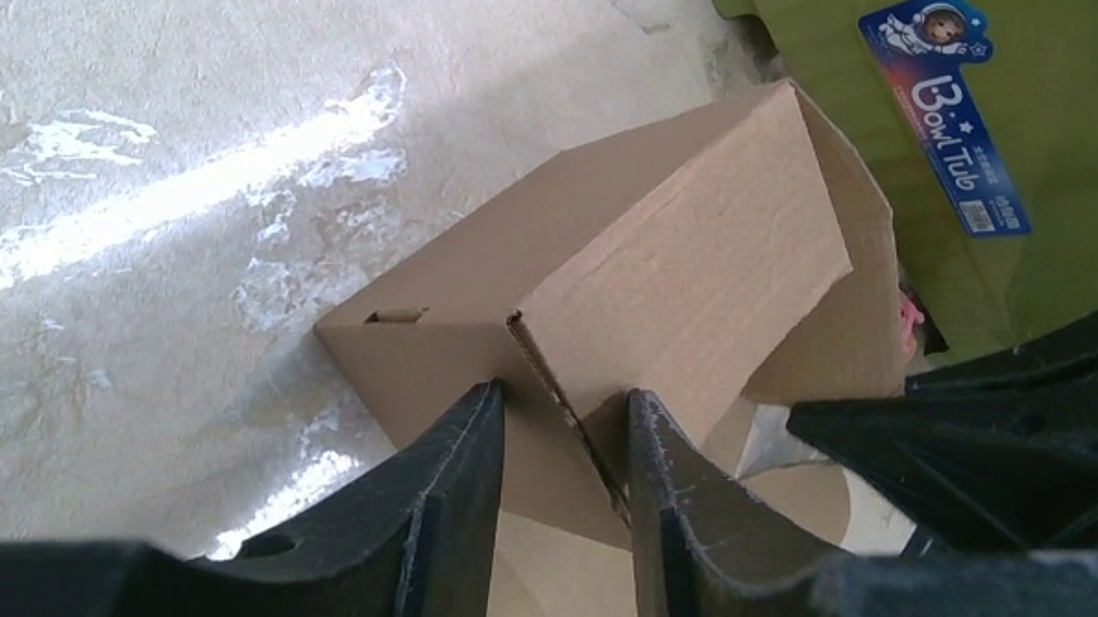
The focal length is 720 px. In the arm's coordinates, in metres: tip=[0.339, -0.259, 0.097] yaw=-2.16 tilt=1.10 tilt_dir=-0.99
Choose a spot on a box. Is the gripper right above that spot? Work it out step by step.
Box: pixel (699, 257)
Going straight down, the gripper lands at: (563, 400)
Gap right in the image ≈ 0.029 m
Gap up in the image ≈ 0.032 m
Image right, in the arm's axes = (cos(yaw), sin(yaw)) = (cos(-2.16), sin(-2.16)) = (-0.556, -0.831)
Image up, in the arm's axes = (-sin(yaw), cos(yaw)) = (0.831, -0.556)
Move = gap right * image right + gap up * image up = 0.029 * (-0.556, -0.831) + 0.032 * (0.831, -0.556) = (0.010, -0.042) m
New position = tip + move = (0.339, -0.259) + (0.010, -0.042) = (0.349, -0.301) m
Distance to move = sqrt(0.010^2 + (-0.042)^2) = 0.043 m
Lined up (within 0.02 m)? 0.043 >= 0.02, so no
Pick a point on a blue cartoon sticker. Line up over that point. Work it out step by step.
Blue cartoon sticker: pixel (927, 36)
Going straight down, the gripper lands at: (563, 400)
Gap right in the image ≈ 0.166 m
Gap up in the image ≈ 0.130 m
Image right, in the arm's axes = (cos(yaw), sin(yaw)) = (cos(-2.16), sin(-2.16)) = (-0.556, -0.831)
Image up, in the arm's axes = (-sin(yaw), cos(yaw)) = (0.831, -0.556)
Move = gap right * image right + gap up * image up = 0.166 * (-0.556, -0.831) + 0.130 * (0.831, -0.556) = (0.016, -0.210) m
New position = tip + move = (0.339, -0.259) + (0.016, -0.210) = (0.355, -0.469) m
Distance to move = sqrt(0.016^2 + (-0.210)^2) = 0.211 m
Lined up to begin with (within 0.02 m)? 0.211 >= 0.02, so no
